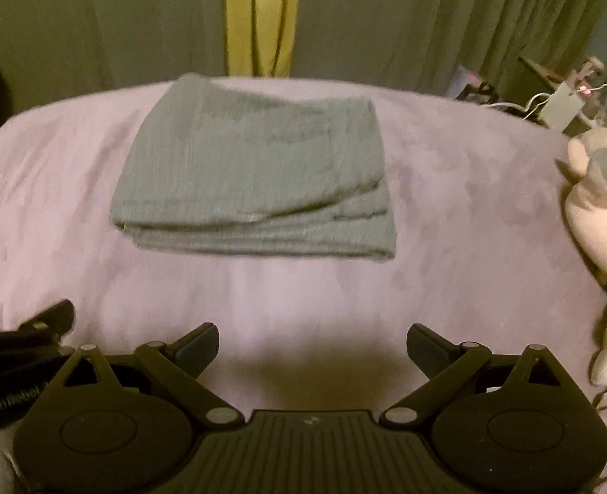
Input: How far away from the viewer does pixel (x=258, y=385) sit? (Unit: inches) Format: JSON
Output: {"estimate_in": 11}
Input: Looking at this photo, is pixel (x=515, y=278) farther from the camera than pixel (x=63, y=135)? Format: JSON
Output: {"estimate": false}
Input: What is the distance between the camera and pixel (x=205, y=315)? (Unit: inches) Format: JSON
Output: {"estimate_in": 12}
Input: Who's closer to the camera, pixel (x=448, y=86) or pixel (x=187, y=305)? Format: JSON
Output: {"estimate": "pixel (x=187, y=305)"}
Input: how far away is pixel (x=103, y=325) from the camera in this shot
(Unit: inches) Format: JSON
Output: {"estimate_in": 11}
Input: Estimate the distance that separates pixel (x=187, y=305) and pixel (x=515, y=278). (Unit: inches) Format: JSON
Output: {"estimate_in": 18}
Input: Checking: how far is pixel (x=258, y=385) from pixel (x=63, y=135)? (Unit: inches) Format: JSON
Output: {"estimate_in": 23}
